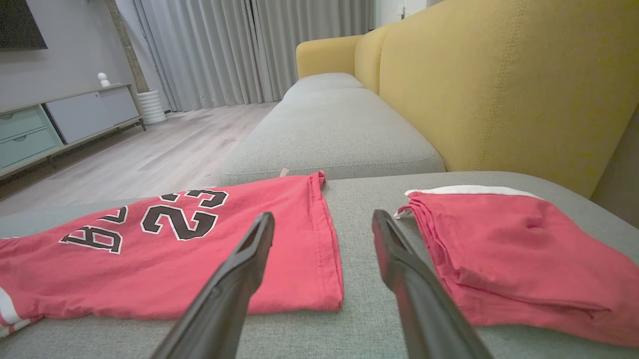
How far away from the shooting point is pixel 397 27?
1116 millimetres

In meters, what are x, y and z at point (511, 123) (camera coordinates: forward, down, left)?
(0.458, -0.144, -0.365)

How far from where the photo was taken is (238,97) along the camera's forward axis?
3.488 m

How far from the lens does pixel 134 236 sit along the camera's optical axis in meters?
0.274

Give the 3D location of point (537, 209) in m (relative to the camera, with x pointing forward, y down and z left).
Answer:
(0.242, 0.010, -0.219)

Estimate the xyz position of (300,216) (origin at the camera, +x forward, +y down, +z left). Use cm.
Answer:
(29.4, 2.0, 2.3)

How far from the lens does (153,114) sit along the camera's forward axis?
2877 mm

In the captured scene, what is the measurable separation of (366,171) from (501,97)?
11.30 inches

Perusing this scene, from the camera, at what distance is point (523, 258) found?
179mm

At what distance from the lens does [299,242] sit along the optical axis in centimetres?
25.6

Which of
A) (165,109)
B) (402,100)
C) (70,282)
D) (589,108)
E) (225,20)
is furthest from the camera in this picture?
(165,109)

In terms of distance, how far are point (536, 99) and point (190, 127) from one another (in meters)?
2.836

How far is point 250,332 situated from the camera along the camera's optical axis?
18.4cm

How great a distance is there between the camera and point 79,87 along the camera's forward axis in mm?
2269

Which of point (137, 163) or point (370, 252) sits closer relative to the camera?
point (370, 252)

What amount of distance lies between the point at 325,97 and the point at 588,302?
3.687 feet

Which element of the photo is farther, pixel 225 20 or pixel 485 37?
pixel 225 20

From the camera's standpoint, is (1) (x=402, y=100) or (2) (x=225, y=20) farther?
(2) (x=225, y=20)

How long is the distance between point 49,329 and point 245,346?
18.0 cm

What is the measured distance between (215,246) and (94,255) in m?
0.122

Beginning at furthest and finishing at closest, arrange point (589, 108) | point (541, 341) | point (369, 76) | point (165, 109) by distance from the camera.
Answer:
point (165, 109), point (369, 76), point (589, 108), point (541, 341)

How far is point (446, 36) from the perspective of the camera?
1.945 feet

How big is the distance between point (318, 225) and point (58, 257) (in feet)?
0.893
